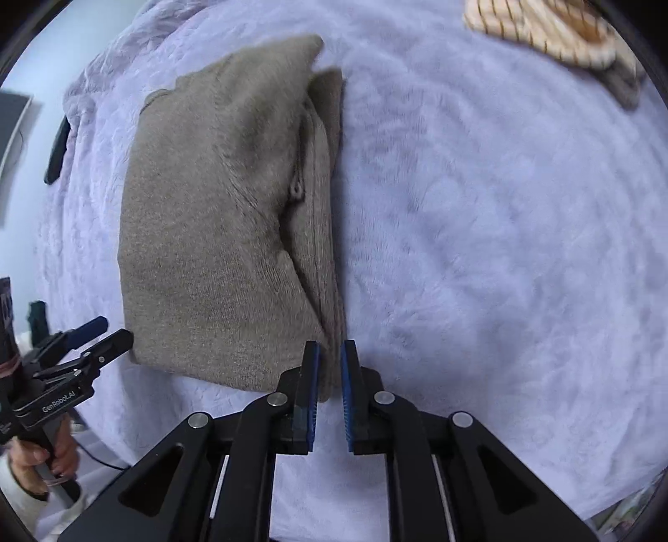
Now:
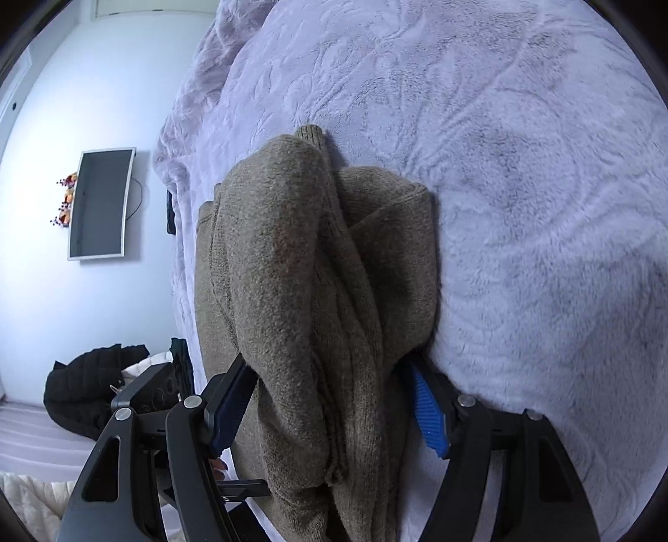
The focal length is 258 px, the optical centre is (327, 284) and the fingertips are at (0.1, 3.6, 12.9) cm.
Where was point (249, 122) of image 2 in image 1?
[214, 51]
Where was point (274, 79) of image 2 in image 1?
[248, 29]
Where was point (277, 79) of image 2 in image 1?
[251, 30]
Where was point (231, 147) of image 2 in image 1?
[180, 69]
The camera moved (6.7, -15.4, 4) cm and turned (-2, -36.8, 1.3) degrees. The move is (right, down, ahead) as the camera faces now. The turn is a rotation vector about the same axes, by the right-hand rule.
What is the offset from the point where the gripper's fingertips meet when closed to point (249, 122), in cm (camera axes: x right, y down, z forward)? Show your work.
Match in image 1: (214, 51)
Lens distortion: too large to triangulate
Depth by eye ≈ 21.1 cm
Right of the camera ≈ -7.8 cm
Down from the camera ≈ -16.2 cm
Offset = (right, down, depth) − fingertips = (-7.8, -16.2, 21.1) − (0.1, 3.6, 12.9) = (-7.9, -19.8, 8.2) cm
Would closing now pinch that exact spot? no
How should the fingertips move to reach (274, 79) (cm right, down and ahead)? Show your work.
Match in image 1: (248, 29)
Lens distortion: too large to triangulate
Depth by eye ≈ 17.0 cm
Right of the camera ≈ -4.7 cm
Down from the camera ≈ -18.3 cm
Offset = (right, down, depth) − fingertips = (-4.7, -18.3, 17.0) − (0.1, 3.6, 12.9) = (-4.8, -21.9, 4.1) cm
Would closing now pinch that exact spot? no
